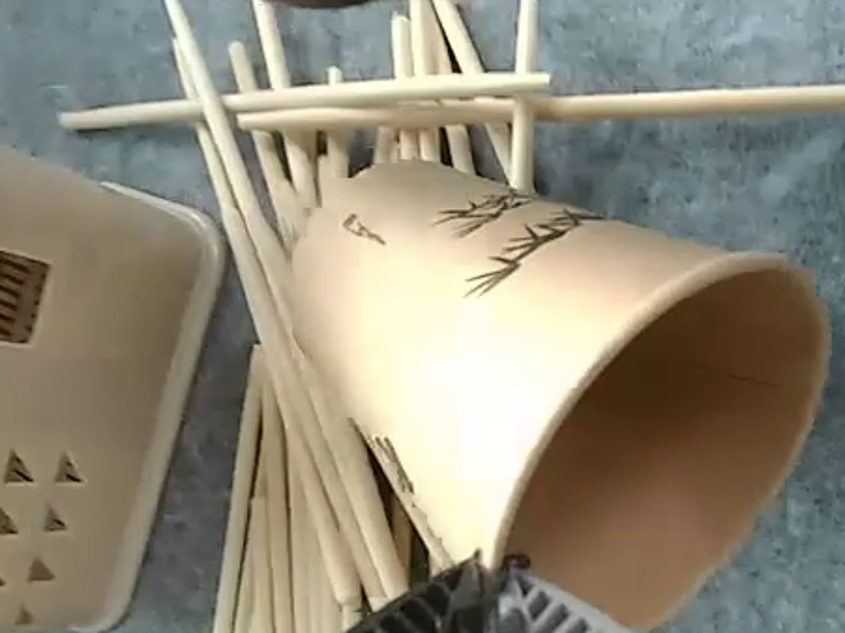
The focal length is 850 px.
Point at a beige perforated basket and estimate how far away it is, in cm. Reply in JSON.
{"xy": [88, 373], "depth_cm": 23.9}
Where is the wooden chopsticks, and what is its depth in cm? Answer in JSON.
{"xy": [287, 399], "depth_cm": 24.0}
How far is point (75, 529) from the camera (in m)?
0.253
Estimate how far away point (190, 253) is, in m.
0.258
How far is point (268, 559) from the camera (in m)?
0.247
